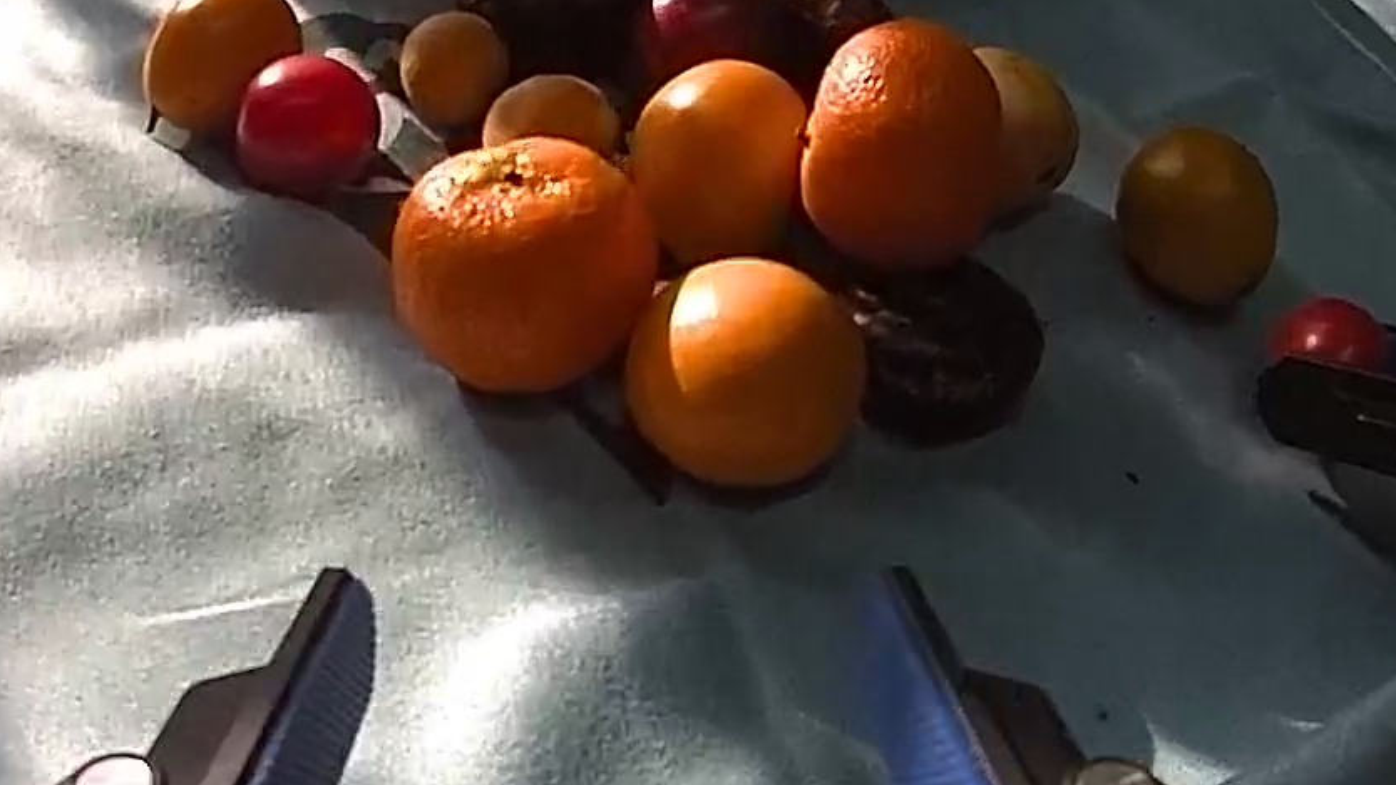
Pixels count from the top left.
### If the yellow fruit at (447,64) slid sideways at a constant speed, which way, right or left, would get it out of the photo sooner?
left

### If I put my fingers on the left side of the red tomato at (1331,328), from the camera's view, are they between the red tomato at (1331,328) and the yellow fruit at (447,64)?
yes

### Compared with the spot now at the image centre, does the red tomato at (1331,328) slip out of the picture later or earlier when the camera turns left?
earlier

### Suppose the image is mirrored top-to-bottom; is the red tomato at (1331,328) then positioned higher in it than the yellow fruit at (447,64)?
yes

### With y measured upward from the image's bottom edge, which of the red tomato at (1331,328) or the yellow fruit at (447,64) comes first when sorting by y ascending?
the red tomato

